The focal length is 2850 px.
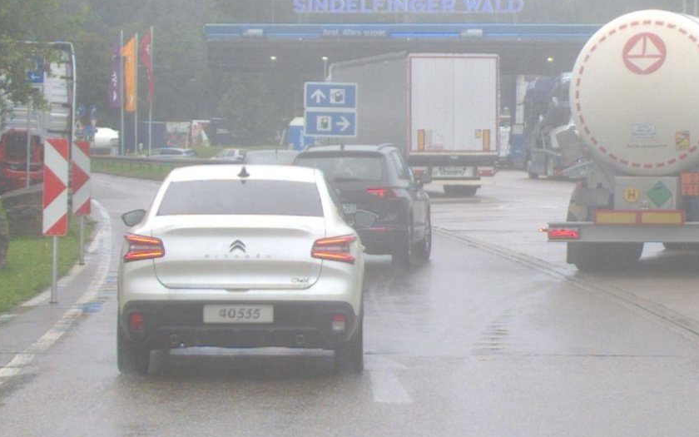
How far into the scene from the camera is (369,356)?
19.5 meters

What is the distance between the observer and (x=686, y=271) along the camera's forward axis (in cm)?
3491

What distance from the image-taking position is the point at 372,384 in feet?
64.4

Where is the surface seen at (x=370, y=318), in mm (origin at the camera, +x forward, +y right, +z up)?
(19361, 145, -676)

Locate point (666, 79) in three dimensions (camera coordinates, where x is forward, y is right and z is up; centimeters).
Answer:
(3496, 390, 169)

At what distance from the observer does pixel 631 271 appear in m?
35.0

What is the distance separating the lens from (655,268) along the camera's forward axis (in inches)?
1377

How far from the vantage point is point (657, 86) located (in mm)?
35043

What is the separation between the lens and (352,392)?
19166mm

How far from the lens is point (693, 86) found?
34.9 m

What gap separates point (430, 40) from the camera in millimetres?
78143
